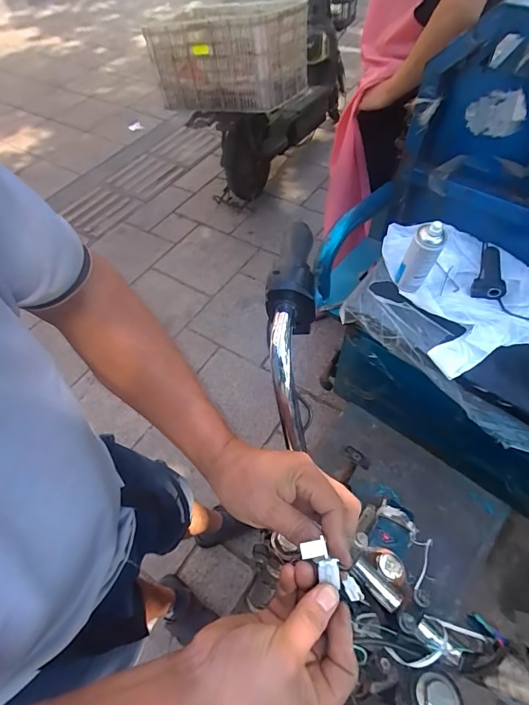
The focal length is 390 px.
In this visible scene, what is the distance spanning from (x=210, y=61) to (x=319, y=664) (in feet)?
6.211

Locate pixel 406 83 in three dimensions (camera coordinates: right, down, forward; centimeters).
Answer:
(33.8, -64.3, 93.5)

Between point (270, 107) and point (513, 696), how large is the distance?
5.830 ft

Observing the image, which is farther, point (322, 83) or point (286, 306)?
point (322, 83)

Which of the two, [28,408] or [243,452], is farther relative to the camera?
[243,452]

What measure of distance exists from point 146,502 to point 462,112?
105.0cm

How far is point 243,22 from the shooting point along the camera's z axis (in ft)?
4.620

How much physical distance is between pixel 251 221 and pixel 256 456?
74.53 inches

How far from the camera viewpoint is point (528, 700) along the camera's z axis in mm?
320

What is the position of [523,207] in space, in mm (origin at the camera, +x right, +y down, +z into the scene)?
(574, -321, 867)

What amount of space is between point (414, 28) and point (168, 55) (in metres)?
1.073

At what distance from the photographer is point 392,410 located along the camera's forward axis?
3.557 ft

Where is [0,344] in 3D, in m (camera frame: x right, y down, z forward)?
(-0.184, -0.006, 0.272)

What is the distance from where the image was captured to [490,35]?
720 mm

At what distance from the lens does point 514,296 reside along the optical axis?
0.886 m

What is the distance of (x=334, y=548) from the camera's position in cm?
31.8

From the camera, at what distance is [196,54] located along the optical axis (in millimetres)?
1533

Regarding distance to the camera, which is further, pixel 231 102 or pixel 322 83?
pixel 322 83

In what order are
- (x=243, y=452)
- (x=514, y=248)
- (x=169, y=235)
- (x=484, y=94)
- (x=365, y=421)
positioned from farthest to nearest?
(x=169, y=235), (x=365, y=421), (x=514, y=248), (x=484, y=94), (x=243, y=452)

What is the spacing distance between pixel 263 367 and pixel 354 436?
0.579 metres

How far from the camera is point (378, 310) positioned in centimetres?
90.4

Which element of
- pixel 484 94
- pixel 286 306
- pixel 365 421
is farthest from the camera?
pixel 365 421

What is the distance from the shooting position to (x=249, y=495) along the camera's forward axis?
330 millimetres
